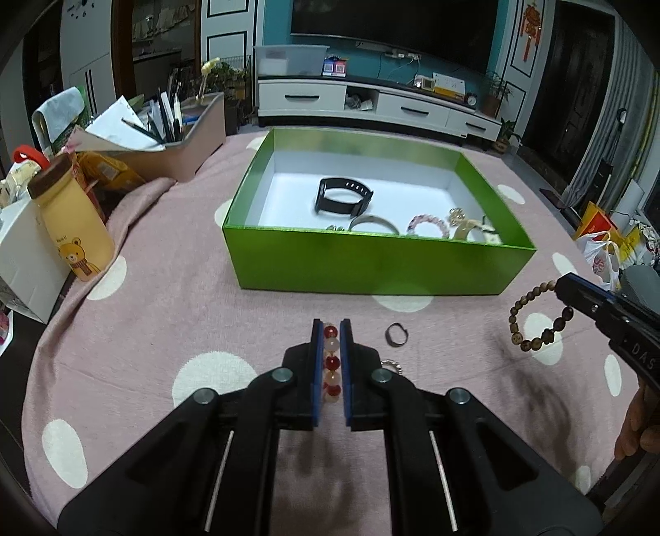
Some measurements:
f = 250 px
[INFO] the spot at (488, 330) camera distance: 208 mm
[INFO] nearest pick (the spot at (486, 110), the spot at (525, 320)): the spot at (525, 320)
[INFO] distance camera to the spot at (537, 183): 1690 mm
[INFO] viewer distance to the spot at (283, 172): 344 mm
[INFO] the spot at (304, 477) depth (from camera): 121 mm
[INFO] depth to the spot at (496, 269): 201 mm
